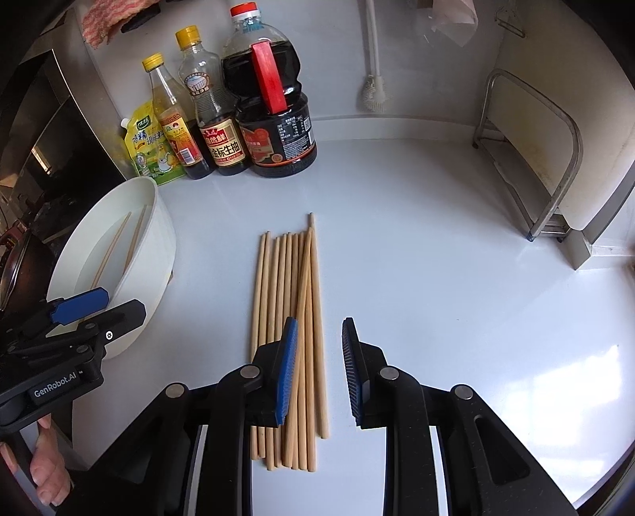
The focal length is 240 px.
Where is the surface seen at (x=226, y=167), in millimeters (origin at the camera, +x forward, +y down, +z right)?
(348, -164, -148)

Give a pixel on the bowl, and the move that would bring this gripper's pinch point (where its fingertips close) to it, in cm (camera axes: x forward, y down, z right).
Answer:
(155, 258), offset (9.7, -4.9, -18.2)

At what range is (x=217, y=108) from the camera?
0.869 ft

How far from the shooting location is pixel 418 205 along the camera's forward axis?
0.906ft

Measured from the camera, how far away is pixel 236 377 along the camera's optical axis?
7.4 cm

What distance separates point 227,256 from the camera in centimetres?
27.6

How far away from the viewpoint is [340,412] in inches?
6.95

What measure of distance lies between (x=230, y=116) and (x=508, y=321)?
42.7 centimetres

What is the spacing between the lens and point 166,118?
0.856ft

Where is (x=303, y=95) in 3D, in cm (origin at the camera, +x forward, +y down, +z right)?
(26.6, -23.3, -2.1)

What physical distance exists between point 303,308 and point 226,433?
170 millimetres

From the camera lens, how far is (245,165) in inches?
14.05

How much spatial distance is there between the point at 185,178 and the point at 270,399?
0.456m

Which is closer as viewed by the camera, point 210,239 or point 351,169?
point 210,239

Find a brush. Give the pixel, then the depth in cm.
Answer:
[373, 91], 28.6 cm

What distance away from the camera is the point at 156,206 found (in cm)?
22.8

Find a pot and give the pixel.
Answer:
(16, 270)

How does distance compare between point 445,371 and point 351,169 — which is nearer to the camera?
point 445,371

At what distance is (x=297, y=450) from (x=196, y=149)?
0.424 m

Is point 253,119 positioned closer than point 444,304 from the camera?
No

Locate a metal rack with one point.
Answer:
(556, 159)
